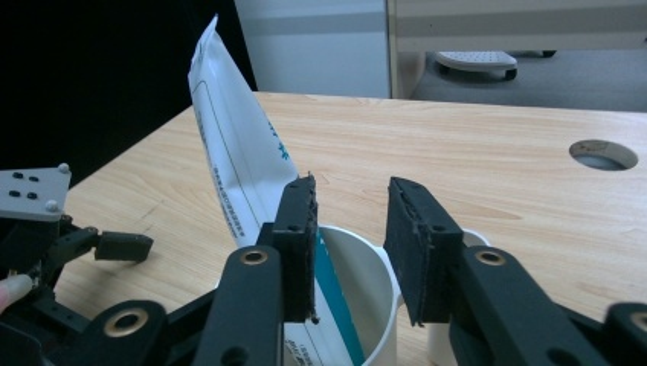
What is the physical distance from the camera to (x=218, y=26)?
1347 millimetres

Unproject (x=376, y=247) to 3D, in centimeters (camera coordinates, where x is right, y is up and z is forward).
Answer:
(2.2, -2.7, 13.9)

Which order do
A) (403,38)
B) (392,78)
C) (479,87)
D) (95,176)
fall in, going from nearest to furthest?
1. (95,176)
2. (403,38)
3. (392,78)
4. (479,87)

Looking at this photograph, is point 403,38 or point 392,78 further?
point 392,78

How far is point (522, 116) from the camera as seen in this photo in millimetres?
370

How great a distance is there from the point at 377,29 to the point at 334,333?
1.378 m

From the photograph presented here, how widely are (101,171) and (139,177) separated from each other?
0.074 m

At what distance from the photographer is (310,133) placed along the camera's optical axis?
0.421 metres

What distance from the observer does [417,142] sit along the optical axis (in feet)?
1.201

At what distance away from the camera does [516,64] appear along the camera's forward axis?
5.865 feet

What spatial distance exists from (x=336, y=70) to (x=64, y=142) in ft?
3.637

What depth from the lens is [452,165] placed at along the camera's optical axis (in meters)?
0.326

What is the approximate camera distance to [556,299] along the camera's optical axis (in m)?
0.208

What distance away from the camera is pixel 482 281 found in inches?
2.41

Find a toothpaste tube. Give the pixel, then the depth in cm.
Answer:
[244,163], 13.3 cm

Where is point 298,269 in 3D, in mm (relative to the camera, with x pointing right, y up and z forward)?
(-6, -20, 75)

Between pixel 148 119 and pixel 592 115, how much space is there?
1508mm

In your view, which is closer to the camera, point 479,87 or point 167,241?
point 167,241
